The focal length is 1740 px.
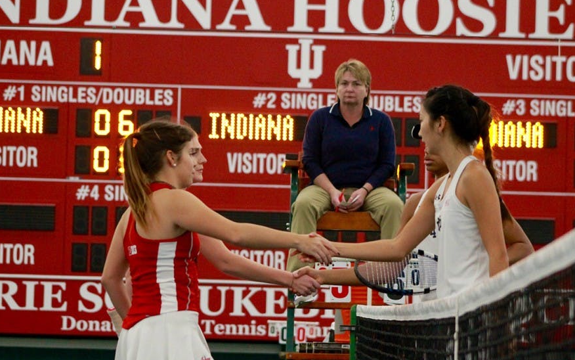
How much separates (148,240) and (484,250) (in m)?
1.24

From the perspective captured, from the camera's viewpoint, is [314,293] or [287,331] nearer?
[314,293]

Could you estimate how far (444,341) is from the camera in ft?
19.3

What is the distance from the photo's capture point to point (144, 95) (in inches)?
611

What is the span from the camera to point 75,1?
51.9 feet

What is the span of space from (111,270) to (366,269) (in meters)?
1.83

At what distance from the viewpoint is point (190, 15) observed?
15.8 metres

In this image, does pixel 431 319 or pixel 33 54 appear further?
pixel 33 54

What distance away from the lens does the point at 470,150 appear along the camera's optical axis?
6.78 metres

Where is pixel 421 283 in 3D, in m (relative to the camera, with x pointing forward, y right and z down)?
(8.30, 0.64, 0.49)

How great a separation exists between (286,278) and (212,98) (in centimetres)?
815

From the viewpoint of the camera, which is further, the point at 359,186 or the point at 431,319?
the point at 359,186

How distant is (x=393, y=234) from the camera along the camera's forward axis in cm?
1171

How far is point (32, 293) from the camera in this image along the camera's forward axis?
1544 centimetres

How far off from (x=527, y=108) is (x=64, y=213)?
425cm

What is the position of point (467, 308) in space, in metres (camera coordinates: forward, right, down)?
(5.46, 0.56, 0.40)

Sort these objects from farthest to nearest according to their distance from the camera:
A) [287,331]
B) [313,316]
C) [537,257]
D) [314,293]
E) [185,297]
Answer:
[313,316], [287,331], [314,293], [185,297], [537,257]

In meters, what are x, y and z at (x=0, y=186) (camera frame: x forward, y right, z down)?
(15.49, -2.55, 0.06)

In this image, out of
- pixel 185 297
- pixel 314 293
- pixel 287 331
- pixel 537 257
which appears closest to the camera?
pixel 537 257

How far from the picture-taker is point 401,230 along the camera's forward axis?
7747 millimetres

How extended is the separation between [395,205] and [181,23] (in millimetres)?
4578

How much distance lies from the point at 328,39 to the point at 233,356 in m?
3.01

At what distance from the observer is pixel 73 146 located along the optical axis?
50.8 ft
